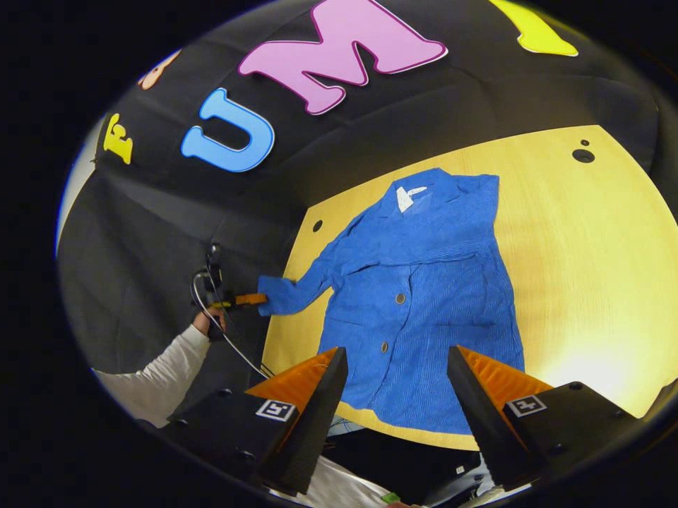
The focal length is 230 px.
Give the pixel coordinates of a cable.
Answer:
(236,348)

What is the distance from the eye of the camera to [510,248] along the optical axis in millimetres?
306

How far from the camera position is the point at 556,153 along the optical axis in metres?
0.276

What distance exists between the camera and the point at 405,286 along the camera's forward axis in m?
0.433

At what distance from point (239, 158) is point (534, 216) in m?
0.798

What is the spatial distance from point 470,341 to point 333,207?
0.678 m

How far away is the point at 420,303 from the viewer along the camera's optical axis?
392 millimetres

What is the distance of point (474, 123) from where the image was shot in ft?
1.281

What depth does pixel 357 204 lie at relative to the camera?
716 millimetres

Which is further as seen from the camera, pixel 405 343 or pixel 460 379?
pixel 405 343

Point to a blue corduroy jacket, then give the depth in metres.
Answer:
(423, 282), 0.408 metres

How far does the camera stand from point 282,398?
0.084 meters

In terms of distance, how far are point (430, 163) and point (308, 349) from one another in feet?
2.274

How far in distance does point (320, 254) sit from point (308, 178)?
0.299 meters

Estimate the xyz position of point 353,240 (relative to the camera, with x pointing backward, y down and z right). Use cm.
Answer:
(-63.4, -4.2, 4.0)

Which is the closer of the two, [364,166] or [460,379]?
[460,379]

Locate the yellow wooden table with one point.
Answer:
[599,268]

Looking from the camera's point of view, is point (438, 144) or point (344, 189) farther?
point (344, 189)

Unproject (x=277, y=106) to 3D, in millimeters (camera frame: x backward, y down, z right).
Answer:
(-426, -400, -171)

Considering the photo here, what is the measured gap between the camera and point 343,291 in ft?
1.904
